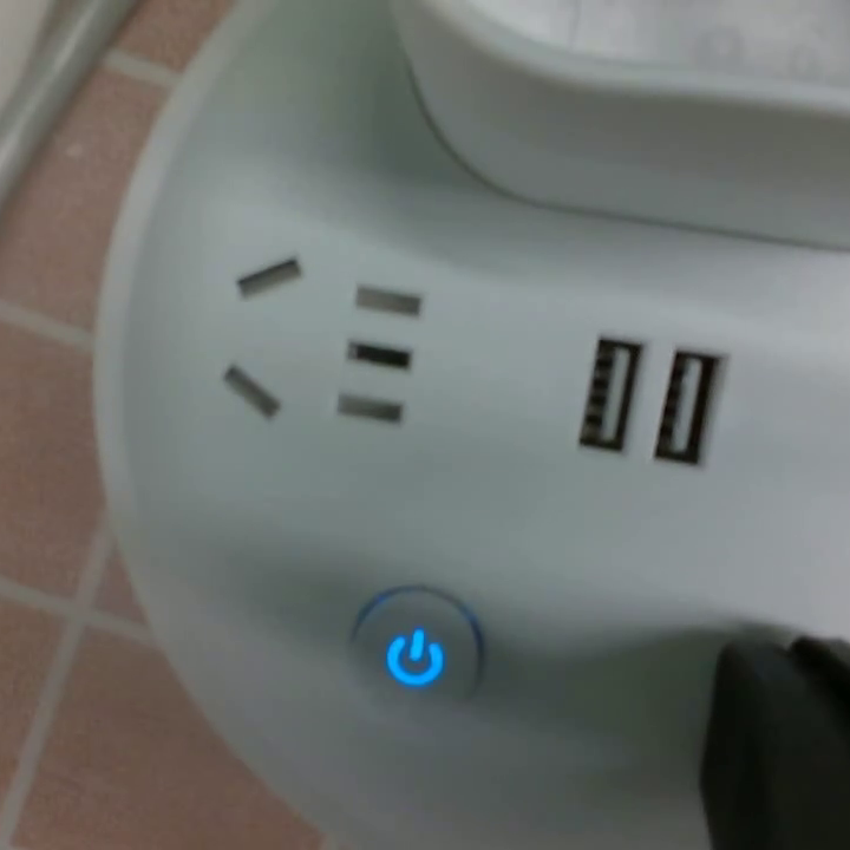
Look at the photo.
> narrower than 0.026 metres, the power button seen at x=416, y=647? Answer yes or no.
Yes
